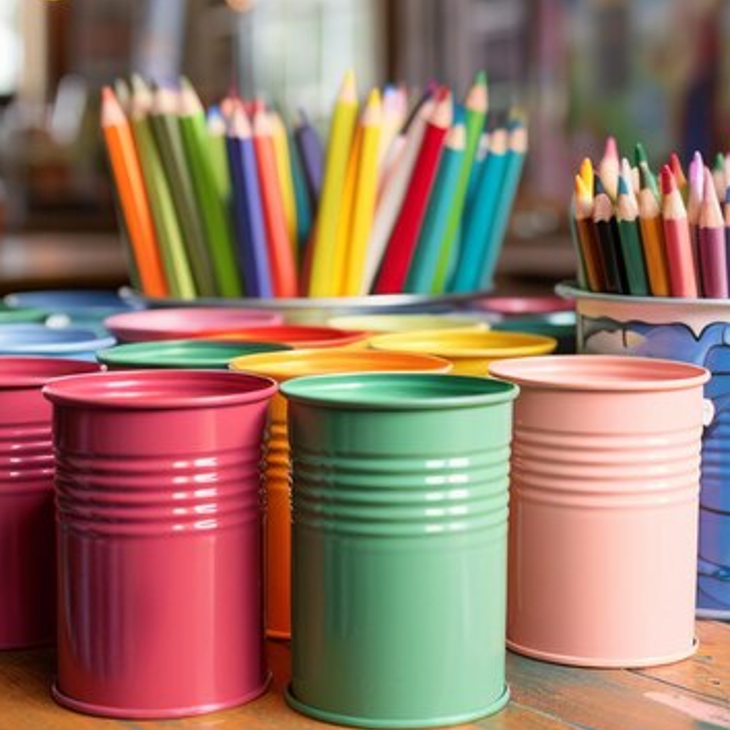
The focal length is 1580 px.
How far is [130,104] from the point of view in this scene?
118cm

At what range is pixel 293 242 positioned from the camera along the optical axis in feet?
3.79

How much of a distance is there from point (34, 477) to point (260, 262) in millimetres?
387

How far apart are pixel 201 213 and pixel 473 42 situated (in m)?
4.29

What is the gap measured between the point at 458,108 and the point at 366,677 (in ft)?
1.97

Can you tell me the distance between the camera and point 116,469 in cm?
67

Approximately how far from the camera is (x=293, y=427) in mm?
682

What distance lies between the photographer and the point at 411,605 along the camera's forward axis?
66 centimetres

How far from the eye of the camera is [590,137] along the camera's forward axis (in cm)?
478

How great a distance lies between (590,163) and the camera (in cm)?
87

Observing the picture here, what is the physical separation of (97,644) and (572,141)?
4.30m

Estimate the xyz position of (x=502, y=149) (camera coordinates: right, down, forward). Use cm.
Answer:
(10, -16, 118)

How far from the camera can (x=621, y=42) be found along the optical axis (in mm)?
4631

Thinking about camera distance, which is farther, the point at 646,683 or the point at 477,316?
the point at 477,316

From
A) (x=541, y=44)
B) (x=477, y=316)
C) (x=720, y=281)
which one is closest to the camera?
(x=720, y=281)

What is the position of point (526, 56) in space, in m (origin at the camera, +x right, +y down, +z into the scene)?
(0.52, -0.98, 5.01)

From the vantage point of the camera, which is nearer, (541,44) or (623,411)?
(623,411)

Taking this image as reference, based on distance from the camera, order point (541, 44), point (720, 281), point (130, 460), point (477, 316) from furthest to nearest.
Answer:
point (541, 44), point (477, 316), point (720, 281), point (130, 460)

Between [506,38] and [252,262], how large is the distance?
412 centimetres

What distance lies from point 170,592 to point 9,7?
265 inches

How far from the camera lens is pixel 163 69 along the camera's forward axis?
688cm

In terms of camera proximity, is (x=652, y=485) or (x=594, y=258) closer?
(x=652, y=485)

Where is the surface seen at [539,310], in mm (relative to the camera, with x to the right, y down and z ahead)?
(135, -42, 1220)
